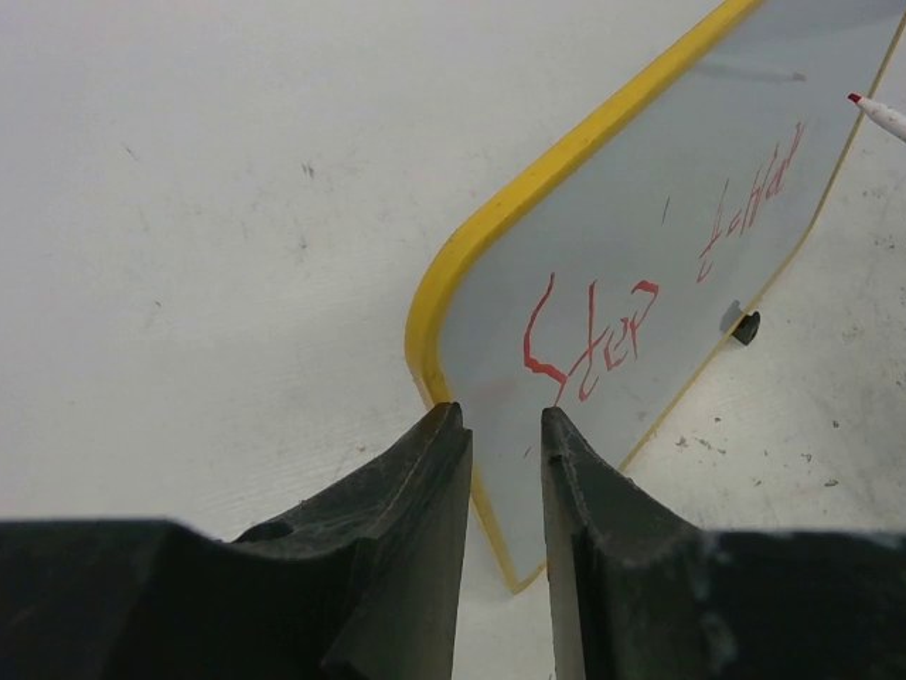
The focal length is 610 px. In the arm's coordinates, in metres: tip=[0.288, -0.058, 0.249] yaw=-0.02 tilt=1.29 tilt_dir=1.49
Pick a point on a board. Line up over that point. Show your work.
Board: at (598, 276)
Spot straight below the gripper: (433, 526)
Offset right in the image ≈ 0.031 m
Offset up in the image ≈ 0.051 m
Image right, in the arm's axes = (cos(yaw), sin(yaw)) = (cos(-0.02), sin(-0.02)) = (1.000, -0.020)
Image up, in the arm's axes = (-sin(yaw), cos(yaw)) = (0.020, 1.000)
Move = offset right * image right + offset up * image up = 0.031 * (1.000, -0.020) + 0.051 * (0.020, 1.000) = (0.032, 0.050) m
Goal = tip + move = (0.288, -0.058) + (0.032, 0.050) = (0.320, -0.008) m
Distance to move = sqrt(0.032^2 + 0.050^2) = 0.059 m
Lined up to begin with (within 0.02 m)? 0.059 >= 0.02, so no
